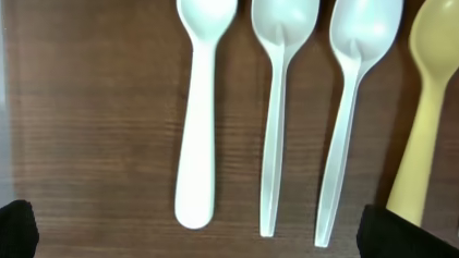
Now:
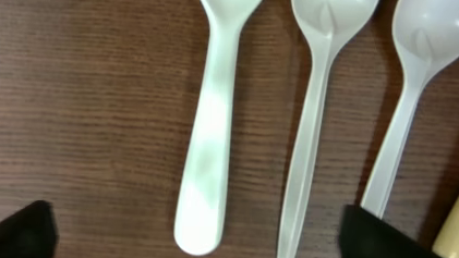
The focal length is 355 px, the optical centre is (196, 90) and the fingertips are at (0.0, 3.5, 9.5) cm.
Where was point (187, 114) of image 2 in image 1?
[180, 116]
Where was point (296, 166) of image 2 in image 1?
[268, 151]
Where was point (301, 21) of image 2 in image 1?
[261, 38]
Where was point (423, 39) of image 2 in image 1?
[355, 46]
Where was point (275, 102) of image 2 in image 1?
[247, 101]
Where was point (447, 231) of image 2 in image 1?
[394, 197]
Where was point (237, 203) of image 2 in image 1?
[224, 184]
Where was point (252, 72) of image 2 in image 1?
[228, 78]
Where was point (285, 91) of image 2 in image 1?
[254, 92]
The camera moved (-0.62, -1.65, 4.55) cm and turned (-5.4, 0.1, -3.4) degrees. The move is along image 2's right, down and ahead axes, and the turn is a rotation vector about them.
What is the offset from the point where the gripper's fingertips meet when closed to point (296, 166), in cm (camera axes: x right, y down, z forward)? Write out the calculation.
Match in image 1: (268, 151)
Lens distortion: small
Corrected for the turn = (268, 151) rotated by (5.4, -0.1, 3.4) degrees = (264, 121)
Shift in y = 121 - 166 = -45 px
Pixels from centre = 121 - 90 = 31 px
Depth = (focal length × move down - pixels from centre × move ahead) / shift = (355 × (-1.65) - 31 × 4.55) / (-45) = (-585.75 - 141.05) / (-45) = -726.8 / (-45) = 16.2 cm
Right of the camera = (x - centre x) × depth / focal length = (296 - 196) × 16.2 / 355 = 4.6 cm
Down from the camera = (y - centre y) × depth / focal length = (166 - 90) × 16.2 / 355 = 3.5 cm
From the fingertips = (right, down, depth) - fingertips = (4.6, 3.5, 16.2) - (0.0, 3.5, 9.5) = (4.6, 0.0, 6.7) cm
Would the fingertips close on that exact spot? no
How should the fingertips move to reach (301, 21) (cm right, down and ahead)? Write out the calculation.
Match in image 1: (261, 38)
Lens distortion: small
Corrected for the turn = (261, 38) rotated by (5.4, -0.1, 3.4) degrees = (266, 7)
Shift in x = 266 - 301 = -35 px
Pixels from centre = 266 - 196 = 70 px
Depth = (focal length × move right - pixels from centre × move ahead) / shift = (355 × (-0.62) - 70 × 4.55) / (-35) = (-220.1 - 318.5) / (-35) = -538.6 / (-35) = 15.4 cm
Right of the camera = (x - centre x) × depth / focal length = (301 - 196) × 15.4 / 355 = 4.6 cm
Down from the camera = (y - centre y) × depth / focal length = (21 - 90) × 15.4 / 355 = -3.0 cm
From the fingertips = (right, down, depth) - fingertips = (4.6, -3.0, 15.4) - (0.0, 3.5, 9.5) = (4.6, -6.5, 5.9) cm
Would the fingertips close on that exact spot? no
